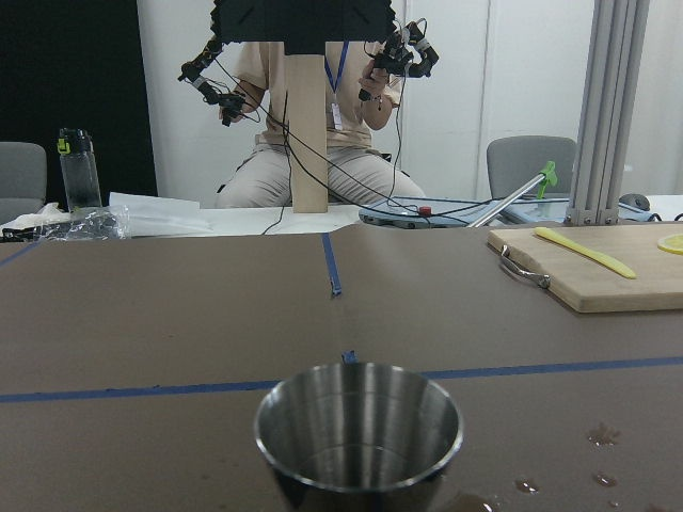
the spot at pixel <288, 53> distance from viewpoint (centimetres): 120.9
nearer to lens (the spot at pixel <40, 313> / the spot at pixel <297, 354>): spot at pixel <297, 354>
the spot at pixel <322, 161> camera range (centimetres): 128.9
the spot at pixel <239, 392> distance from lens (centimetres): 33.3
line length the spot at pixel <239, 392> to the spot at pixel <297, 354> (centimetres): 6.0
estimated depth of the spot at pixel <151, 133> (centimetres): 235.3
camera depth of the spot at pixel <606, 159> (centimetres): 69.2
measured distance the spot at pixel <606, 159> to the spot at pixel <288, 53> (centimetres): 80.4
